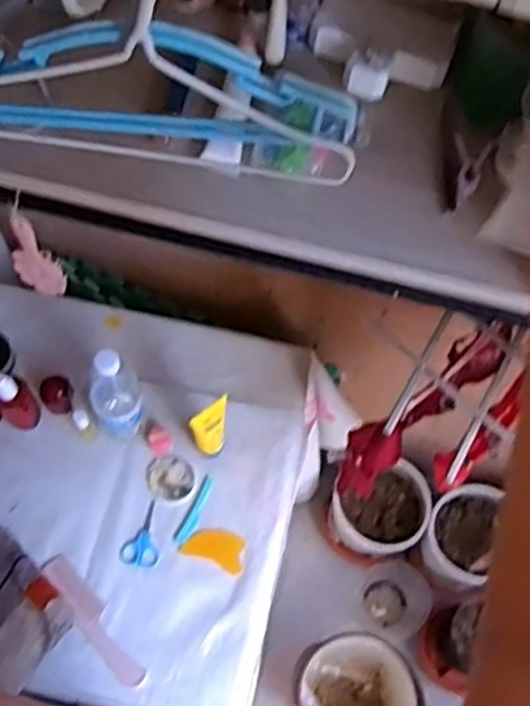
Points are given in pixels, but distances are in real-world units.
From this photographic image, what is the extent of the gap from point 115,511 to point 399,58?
68.1 centimetres

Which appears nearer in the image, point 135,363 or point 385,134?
point 385,134

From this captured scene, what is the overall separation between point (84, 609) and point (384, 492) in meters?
0.91

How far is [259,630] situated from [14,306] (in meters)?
0.61

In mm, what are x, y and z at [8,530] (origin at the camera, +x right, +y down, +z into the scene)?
(-357, 247, 1019)

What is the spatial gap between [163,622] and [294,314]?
2.152 feet

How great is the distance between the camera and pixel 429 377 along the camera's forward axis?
967mm

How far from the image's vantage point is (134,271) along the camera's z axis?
1.41m

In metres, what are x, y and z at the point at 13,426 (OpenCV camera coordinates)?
(-0.368, 0.108, 1.081)

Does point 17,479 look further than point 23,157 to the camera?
Yes

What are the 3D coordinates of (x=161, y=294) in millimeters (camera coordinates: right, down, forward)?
(-201, -111, 1452)

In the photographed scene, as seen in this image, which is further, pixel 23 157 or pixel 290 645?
pixel 290 645

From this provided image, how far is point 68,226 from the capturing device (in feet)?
4.37

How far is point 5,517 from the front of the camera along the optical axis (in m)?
1.03

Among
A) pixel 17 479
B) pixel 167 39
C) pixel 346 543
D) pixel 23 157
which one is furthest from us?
pixel 346 543

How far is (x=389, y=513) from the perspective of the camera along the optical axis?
67.82 inches

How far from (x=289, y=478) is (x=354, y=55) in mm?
591

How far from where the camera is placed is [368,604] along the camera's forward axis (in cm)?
176.2

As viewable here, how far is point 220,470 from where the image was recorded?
1.09 metres

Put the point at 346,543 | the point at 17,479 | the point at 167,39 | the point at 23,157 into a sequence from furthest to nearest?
the point at 346,543 → the point at 17,479 → the point at 23,157 → the point at 167,39

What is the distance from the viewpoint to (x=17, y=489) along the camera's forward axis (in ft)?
3.46

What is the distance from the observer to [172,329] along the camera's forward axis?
46.97 inches
